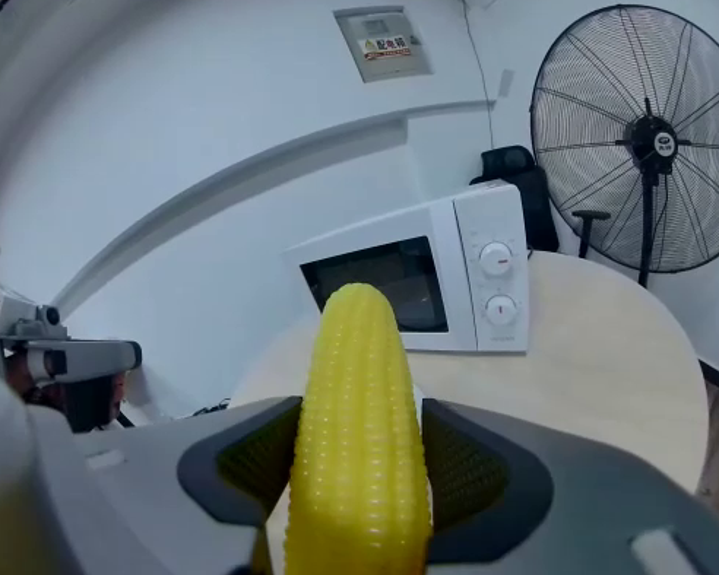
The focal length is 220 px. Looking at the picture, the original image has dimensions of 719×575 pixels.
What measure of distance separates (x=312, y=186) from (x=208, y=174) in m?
0.569

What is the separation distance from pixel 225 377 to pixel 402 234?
1.779m

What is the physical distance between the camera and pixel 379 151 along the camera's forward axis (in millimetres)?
1188

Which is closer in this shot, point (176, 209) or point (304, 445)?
point (304, 445)

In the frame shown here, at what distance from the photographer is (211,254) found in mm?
1237

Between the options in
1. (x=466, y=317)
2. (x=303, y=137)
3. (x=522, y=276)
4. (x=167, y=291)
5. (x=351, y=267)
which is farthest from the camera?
(x=167, y=291)

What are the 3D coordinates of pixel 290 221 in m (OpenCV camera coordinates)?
(-0.408, -0.392, 1.247)

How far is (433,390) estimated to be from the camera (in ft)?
1.024

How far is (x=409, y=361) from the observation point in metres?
0.393

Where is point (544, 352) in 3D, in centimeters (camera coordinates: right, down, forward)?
(29.5, 10.2, 28.0)

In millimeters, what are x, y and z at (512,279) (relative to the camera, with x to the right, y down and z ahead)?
(198, -12, 252)

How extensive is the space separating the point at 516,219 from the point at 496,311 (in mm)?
124

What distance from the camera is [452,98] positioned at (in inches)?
39.73

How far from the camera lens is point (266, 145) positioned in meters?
0.972

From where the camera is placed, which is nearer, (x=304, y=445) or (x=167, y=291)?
(x=304, y=445)

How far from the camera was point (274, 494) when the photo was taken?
0.060m

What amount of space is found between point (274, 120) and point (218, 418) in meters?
1.316

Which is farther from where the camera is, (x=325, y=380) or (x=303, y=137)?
(x=303, y=137)

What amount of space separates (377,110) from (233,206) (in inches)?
38.26

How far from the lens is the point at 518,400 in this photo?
0.768 feet

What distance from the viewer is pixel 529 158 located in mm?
1004

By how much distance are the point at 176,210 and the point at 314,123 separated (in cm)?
99.1

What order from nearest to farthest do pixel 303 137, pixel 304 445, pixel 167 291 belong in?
1. pixel 304 445
2. pixel 303 137
3. pixel 167 291
